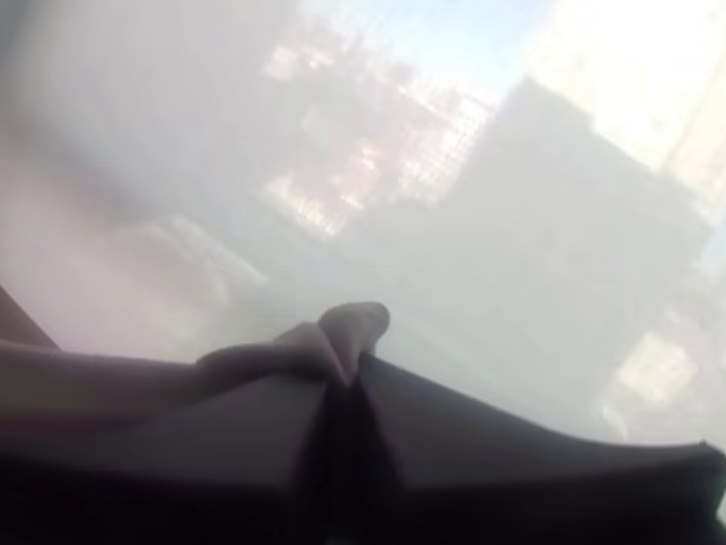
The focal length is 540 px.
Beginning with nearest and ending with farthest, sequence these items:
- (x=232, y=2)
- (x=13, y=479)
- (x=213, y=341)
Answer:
(x=13, y=479) → (x=232, y=2) → (x=213, y=341)

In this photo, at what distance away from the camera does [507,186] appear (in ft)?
1.636

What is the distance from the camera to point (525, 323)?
1.716 ft

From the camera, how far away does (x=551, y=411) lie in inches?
21.06

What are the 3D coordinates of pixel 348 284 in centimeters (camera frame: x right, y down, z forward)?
(-1.5, 1.2, 56.1)

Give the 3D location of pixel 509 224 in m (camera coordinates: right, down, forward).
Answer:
(0.141, -0.045, 0.506)

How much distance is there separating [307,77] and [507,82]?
0.658 ft

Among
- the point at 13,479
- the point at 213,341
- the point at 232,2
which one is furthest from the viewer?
the point at 213,341

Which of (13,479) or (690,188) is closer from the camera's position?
(13,479)

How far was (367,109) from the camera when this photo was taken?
1.694ft

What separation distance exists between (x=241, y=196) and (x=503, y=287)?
0.290m

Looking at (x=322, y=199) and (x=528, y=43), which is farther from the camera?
(x=322, y=199)

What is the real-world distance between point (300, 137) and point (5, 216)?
496mm

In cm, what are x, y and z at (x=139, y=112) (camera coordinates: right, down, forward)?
(-26.5, -18.6, 58.3)

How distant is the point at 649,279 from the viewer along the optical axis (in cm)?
48.1

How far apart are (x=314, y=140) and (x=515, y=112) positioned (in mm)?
203

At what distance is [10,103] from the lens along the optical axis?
25.19 inches

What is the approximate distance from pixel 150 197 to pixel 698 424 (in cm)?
68.0

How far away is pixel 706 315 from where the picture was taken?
47.2cm

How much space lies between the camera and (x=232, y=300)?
60.1 cm

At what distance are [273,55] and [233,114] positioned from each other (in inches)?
3.01

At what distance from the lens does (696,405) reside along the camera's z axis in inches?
19.40

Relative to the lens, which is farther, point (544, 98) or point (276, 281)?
point (276, 281)
